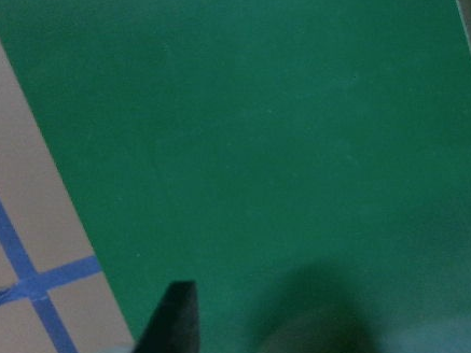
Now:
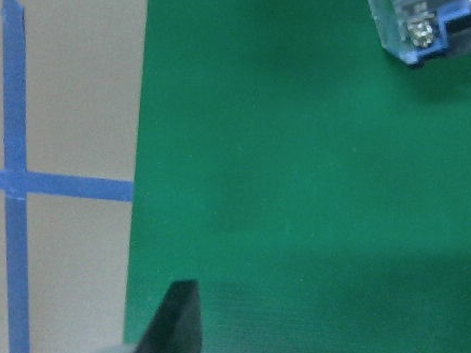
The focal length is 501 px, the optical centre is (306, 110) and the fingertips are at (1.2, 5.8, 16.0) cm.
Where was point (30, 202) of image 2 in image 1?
[53, 297]
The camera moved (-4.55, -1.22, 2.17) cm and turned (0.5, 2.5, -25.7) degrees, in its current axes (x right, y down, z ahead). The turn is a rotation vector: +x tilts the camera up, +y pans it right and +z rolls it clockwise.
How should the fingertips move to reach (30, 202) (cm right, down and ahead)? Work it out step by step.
In image 1: (53, 297)
Lens distortion: small
Without the rotation = (53, 297) rotated by (-0.5, -2.5, 25.7) degrees = (-34, 170)
Shift in x = -34 - 30 = -64 px
Pixels from centre = -34 - 306 = -340 px
Depth = (focal length * move right - pixels from centre * move ahead) / shift = (501 * (-4.55) - (-340) * 2.17) / (-64) = (-2279.55 - (-737.8)) / (-64) = -1541.75 / (-64) = 24.1 cm
Right of the camera = (x - centre x) * depth / focal length = (30 - 306) * 24.1 / 501 = -13.3 cm
Down from the camera = (y - centre y) * depth / focal length = (202 - 110) * 24.1 / 501 = 4.4 cm
Offset = (right, down, depth) - fingertips = (-13.3, 4.4, 24.1) - (1.2, 5.8, 16.0) = (-14.5, -1.4, 8.1) cm
If I closed now, would that point be between the fingertips? no
